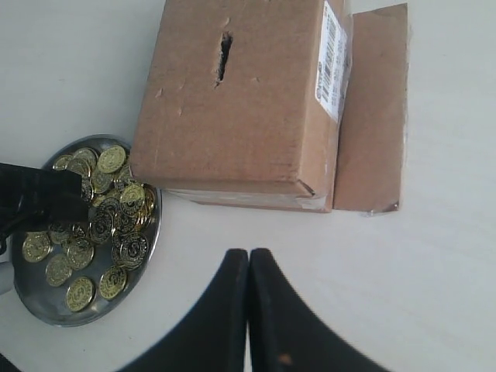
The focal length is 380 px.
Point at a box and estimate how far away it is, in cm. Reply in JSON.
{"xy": [236, 129], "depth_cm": 25.1}
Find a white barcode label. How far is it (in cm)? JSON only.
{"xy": [333, 35], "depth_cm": 28.2}
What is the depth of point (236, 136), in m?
0.25
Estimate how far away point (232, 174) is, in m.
0.24
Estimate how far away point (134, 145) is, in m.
0.28
